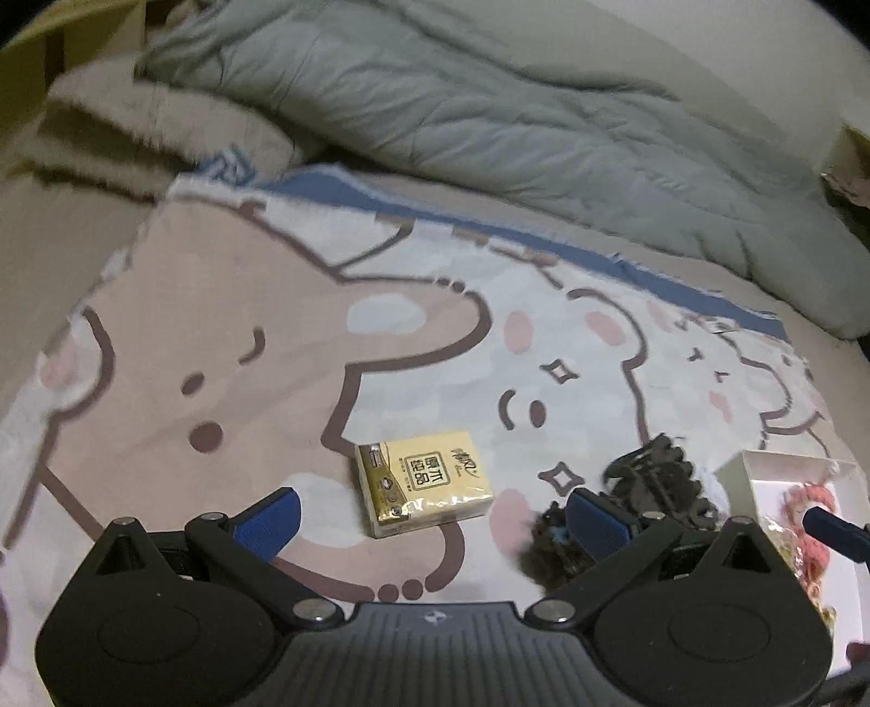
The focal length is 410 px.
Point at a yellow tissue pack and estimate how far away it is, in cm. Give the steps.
Pixel: (418, 482)
Edge pixels: (363, 493), (481, 466)
Size in pixels = √((481 − 363)² + (493 − 466)²) = 121 px
Physical size ≈ 7.3 cm
Depth = focal length × physical size / size in pixels = 410 × 7.3 / 121 = 24.7 cm
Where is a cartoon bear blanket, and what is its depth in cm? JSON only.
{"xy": [276, 327], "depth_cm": 30.1}
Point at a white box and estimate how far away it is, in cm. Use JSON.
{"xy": [781, 470], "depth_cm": 30.7}
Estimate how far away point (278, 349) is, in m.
0.29
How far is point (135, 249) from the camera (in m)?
0.28
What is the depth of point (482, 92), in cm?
49.7
